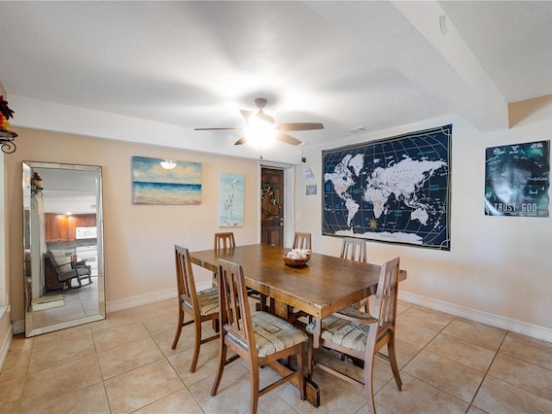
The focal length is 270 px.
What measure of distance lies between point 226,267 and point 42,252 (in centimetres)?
243

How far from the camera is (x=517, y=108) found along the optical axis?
2.78m

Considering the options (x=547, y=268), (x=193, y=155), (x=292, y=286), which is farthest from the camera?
(x=193, y=155)

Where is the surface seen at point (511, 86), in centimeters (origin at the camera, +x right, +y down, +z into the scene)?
(213, -108, 245)

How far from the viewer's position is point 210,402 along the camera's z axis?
1801 mm

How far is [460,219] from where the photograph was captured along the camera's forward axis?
317 cm

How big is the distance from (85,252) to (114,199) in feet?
2.24

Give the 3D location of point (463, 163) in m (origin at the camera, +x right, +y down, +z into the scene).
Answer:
(2.16, -0.50, 3.14)

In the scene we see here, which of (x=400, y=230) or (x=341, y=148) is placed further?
(x=341, y=148)

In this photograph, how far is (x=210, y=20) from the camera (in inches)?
62.2

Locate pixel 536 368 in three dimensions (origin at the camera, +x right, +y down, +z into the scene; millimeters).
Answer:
(2097, 1301, 2181)

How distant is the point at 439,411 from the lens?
68.6 inches

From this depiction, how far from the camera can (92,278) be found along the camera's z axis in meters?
3.12

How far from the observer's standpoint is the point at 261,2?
144cm

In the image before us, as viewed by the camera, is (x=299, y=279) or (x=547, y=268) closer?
(x=299, y=279)

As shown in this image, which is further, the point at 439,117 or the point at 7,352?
the point at 439,117

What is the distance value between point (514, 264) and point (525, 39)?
217cm

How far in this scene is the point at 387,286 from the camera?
168 centimetres

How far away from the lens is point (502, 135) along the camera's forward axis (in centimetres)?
287

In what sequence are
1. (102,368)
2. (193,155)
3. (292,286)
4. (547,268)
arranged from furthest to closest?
(193,155) > (547,268) > (102,368) > (292,286)

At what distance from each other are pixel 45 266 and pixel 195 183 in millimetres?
1945

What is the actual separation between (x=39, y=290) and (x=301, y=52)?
134 inches

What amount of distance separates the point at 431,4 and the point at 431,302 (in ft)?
10.6
